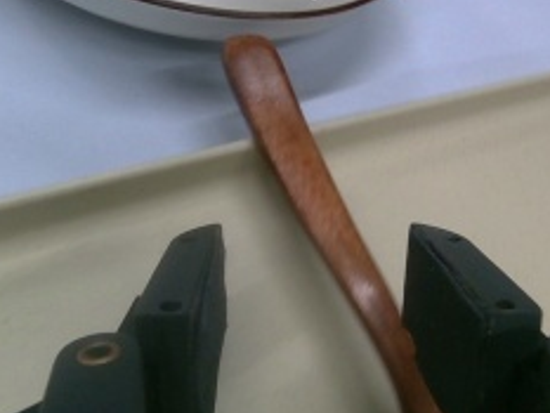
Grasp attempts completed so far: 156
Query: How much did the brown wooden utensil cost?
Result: I can't tell its price from the photo.
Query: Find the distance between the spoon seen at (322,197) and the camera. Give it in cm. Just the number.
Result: 11.9
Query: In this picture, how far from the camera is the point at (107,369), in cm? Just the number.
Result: 6.3
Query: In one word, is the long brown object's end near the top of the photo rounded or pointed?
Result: Rounded
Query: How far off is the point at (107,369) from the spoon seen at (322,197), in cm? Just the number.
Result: 6.8
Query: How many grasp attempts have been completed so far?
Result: So far, 156 grasp attempts have been completed.
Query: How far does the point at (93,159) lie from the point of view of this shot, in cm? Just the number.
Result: 14.5
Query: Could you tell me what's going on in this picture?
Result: Two dark gripper fingers are positioned on either side of a brown wooden utensil resting on a beige tray, with part of a white dish with a brown rim behind it.
